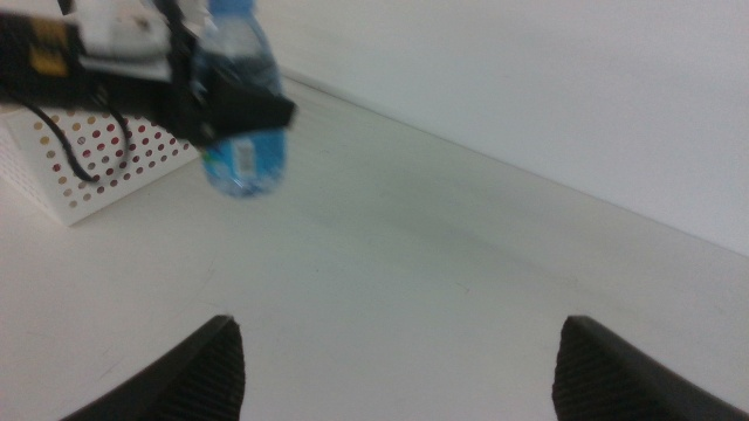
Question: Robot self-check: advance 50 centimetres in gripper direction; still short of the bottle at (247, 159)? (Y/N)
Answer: N

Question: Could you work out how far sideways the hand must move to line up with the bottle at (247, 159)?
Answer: Left: 9.3 centimetres

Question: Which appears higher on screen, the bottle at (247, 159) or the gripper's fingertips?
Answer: The bottle at (247, 159)

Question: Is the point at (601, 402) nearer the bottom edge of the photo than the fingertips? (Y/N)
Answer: Y

